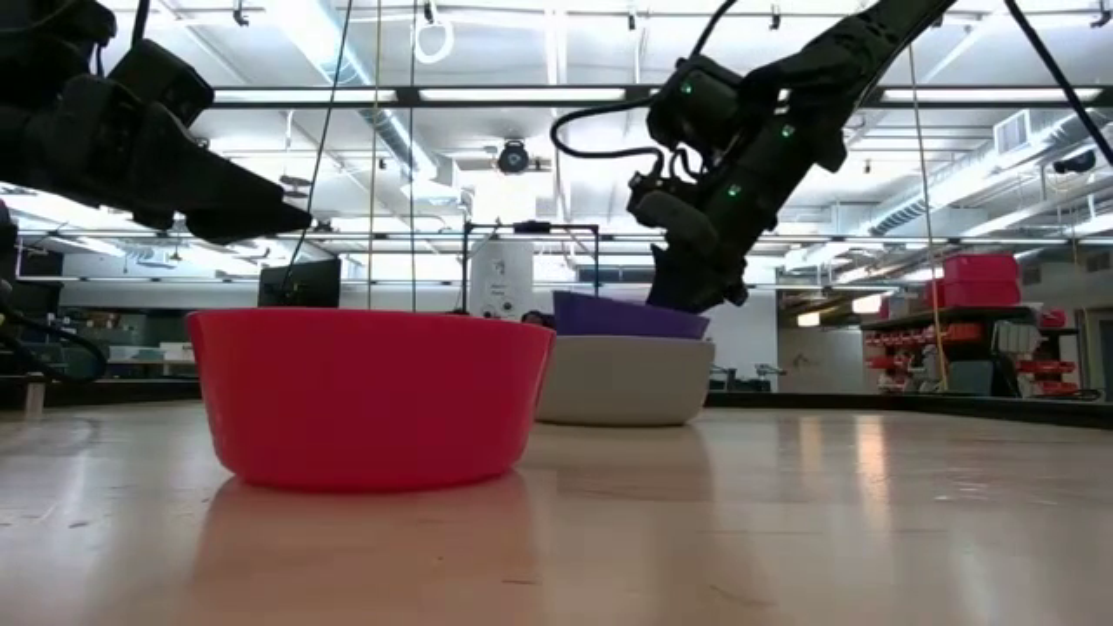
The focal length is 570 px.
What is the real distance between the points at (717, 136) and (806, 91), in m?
0.071
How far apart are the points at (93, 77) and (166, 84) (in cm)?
7.5
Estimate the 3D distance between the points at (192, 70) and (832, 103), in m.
0.453
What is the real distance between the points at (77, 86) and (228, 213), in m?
0.139
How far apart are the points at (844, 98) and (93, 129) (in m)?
0.475
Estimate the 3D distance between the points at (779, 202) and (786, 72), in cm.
9.5
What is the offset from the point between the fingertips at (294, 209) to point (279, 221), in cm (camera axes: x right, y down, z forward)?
-2.6, 0.4, 3.0
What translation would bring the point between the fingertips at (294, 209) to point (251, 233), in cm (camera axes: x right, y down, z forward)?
-4.6, 1.3, 2.9
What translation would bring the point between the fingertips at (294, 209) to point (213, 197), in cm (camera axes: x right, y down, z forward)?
-2.6, 0.2, -5.1
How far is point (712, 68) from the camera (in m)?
0.468
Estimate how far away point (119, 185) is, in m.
0.360
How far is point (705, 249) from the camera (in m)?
0.377
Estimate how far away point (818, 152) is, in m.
0.441
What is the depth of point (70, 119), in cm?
29.5
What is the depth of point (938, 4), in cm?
42.2
